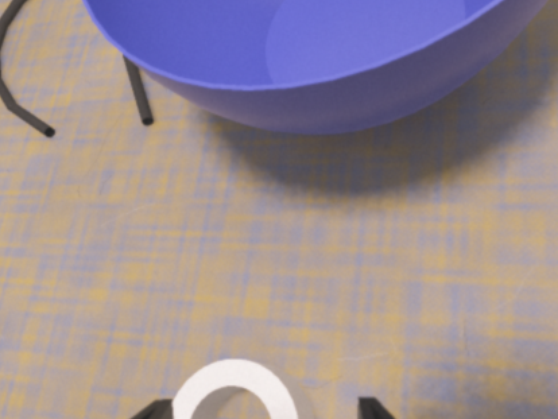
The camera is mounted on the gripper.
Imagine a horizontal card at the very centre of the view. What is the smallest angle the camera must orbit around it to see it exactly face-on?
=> 31°
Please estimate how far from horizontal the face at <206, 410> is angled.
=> 90°
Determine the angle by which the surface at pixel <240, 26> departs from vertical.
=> 41°
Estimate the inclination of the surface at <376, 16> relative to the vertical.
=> 90°
